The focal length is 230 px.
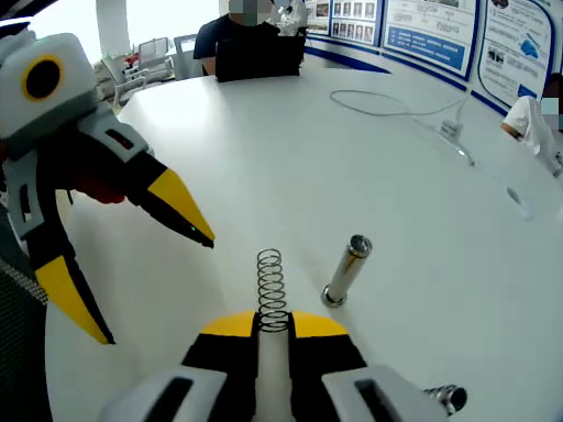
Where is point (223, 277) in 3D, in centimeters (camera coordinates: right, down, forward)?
(-3.8, 4.5, 14.8)

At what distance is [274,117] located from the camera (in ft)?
1.09

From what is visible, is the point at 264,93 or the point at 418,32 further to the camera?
the point at 418,32

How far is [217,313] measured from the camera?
129 mm

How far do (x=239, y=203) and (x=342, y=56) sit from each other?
11.665ft

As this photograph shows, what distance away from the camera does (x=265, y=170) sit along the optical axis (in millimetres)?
232

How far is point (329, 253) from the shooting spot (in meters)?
0.17

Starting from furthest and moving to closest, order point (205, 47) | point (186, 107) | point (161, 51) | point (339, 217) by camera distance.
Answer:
1. point (161, 51)
2. point (205, 47)
3. point (186, 107)
4. point (339, 217)

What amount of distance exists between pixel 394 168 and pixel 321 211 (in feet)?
0.40

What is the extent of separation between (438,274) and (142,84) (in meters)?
2.57

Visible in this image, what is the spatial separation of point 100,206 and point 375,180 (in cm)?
29.1

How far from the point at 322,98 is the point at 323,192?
29.4 centimetres

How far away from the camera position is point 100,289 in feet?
0.42

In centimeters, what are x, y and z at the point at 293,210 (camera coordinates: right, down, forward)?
(1.0, 0.0, 19.4)

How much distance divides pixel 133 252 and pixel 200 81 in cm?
53.1

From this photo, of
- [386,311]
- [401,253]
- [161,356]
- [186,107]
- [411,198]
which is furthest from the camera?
[186,107]

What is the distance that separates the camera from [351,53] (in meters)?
2.59

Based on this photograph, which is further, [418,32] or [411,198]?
[418,32]

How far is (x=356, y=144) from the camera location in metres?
0.28

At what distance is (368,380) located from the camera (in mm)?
49

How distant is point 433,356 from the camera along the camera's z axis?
0.10 meters

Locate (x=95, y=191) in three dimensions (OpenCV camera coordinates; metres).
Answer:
(-0.141, -0.013, 0.133)

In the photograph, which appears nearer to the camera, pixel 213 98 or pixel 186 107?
pixel 186 107
